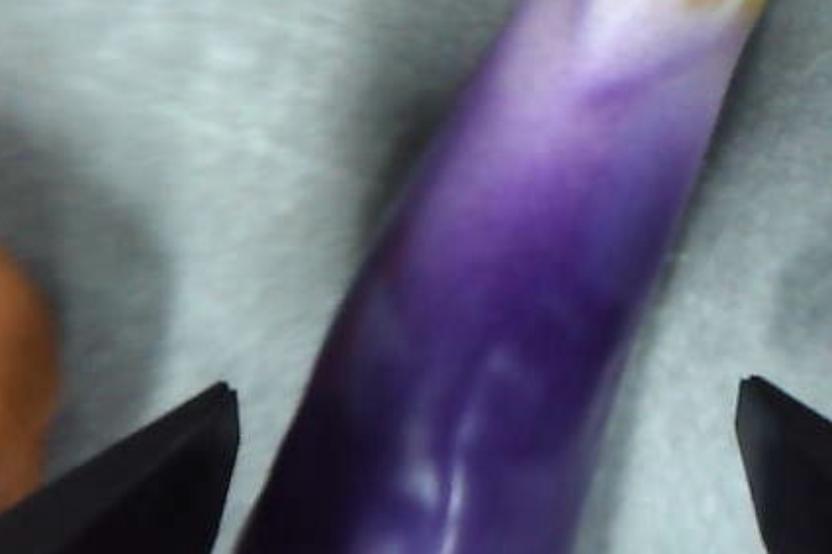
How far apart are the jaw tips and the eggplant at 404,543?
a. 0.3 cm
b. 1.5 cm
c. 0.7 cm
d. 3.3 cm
d
